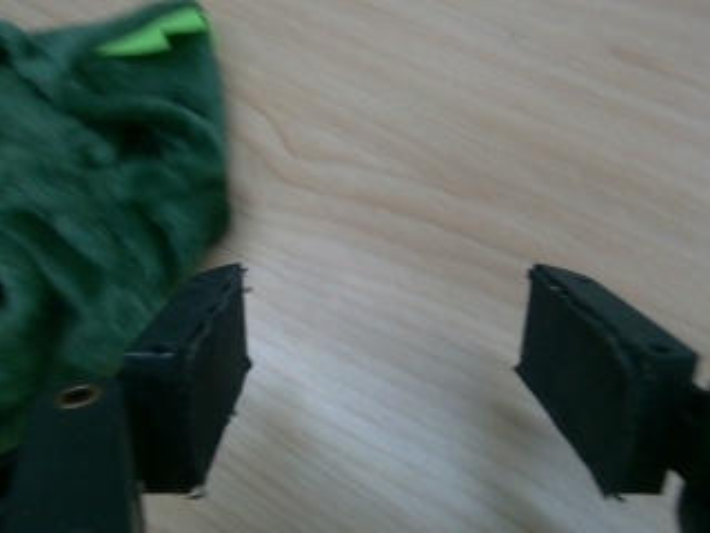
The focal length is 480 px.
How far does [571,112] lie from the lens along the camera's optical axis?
0.551 feet

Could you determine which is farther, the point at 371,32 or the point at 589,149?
the point at 371,32

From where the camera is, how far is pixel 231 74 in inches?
7.30

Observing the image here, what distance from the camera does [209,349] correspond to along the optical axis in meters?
0.07

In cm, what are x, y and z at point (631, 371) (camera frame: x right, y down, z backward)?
(3.8, 1.5, -6.7)

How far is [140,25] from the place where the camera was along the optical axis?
172 millimetres

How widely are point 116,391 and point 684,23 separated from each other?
23.3 centimetres

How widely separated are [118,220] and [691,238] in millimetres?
166

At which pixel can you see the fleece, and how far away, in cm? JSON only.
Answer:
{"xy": [29, 200], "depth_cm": 13.8}

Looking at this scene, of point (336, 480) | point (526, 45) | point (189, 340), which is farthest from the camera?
point (526, 45)

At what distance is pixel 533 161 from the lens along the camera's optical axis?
0.16 metres

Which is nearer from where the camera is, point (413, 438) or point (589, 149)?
point (413, 438)

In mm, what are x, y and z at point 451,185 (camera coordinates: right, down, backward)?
(31, -26, -154)

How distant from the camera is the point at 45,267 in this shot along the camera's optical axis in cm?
12.5

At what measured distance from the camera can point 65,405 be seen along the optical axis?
0.06 metres

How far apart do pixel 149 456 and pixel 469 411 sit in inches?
3.02

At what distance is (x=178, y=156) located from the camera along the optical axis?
0.15 metres

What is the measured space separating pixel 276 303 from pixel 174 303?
5.6cm
